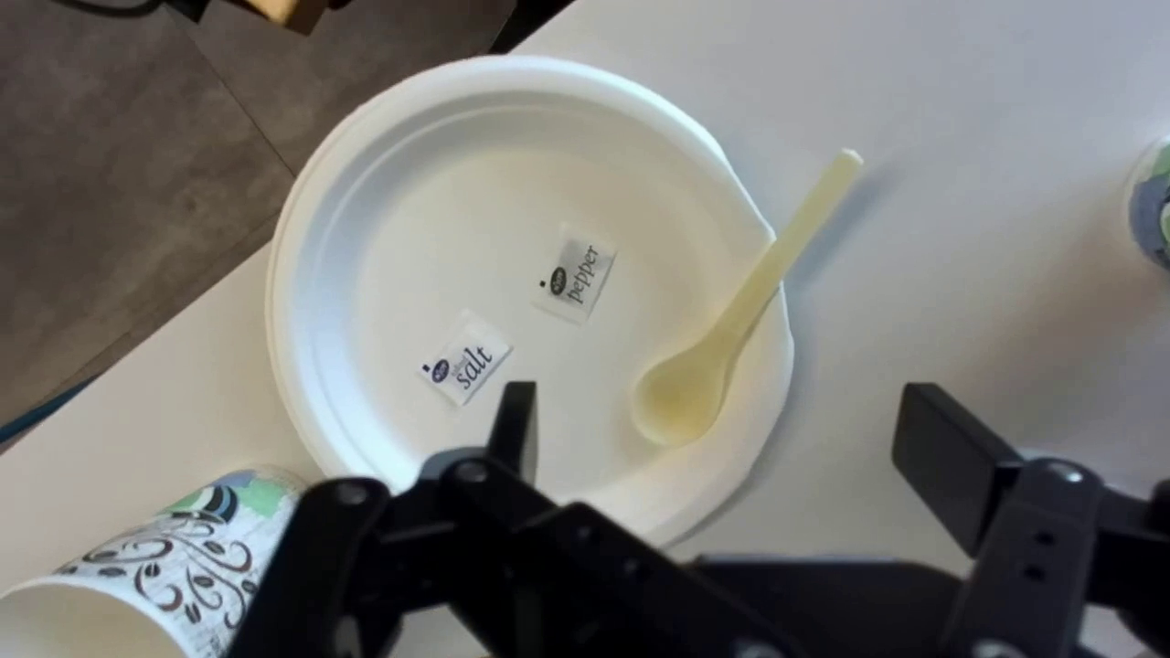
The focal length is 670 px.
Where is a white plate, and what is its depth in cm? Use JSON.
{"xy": [440, 200], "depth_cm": 28.8}
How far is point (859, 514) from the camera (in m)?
0.312
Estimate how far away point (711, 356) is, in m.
0.283
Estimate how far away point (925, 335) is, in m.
0.289
